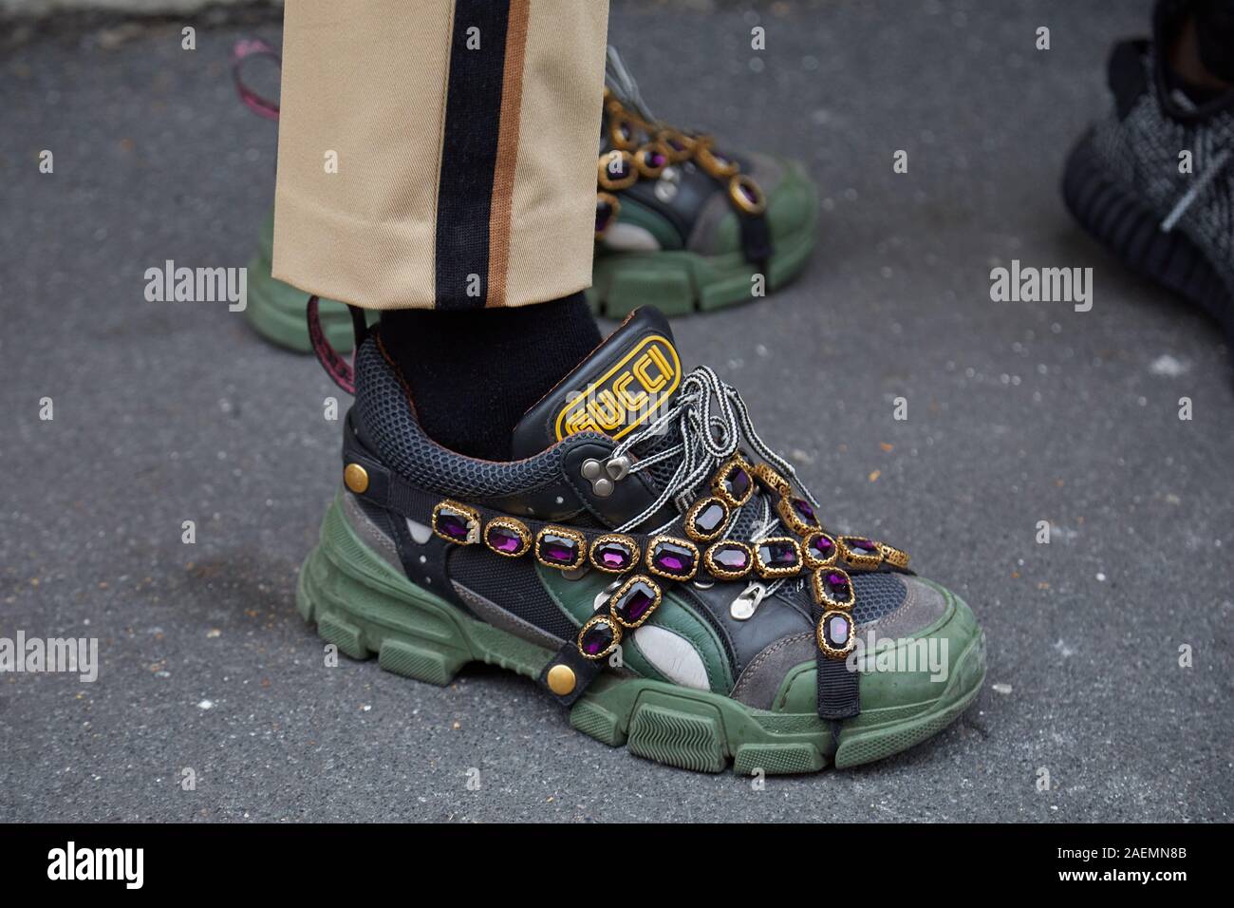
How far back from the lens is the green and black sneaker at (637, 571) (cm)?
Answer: 85.4 centimeters.
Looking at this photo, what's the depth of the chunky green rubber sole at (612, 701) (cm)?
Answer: 87.1 centimeters.
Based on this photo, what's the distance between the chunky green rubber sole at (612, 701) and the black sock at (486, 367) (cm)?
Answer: 15.2 centimeters.
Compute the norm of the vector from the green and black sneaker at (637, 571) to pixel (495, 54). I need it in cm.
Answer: 22.1 centimeters.
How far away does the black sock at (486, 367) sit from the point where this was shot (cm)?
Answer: 85.0 centimeters.
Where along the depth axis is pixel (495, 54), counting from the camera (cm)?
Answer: 77.6 centimeters.
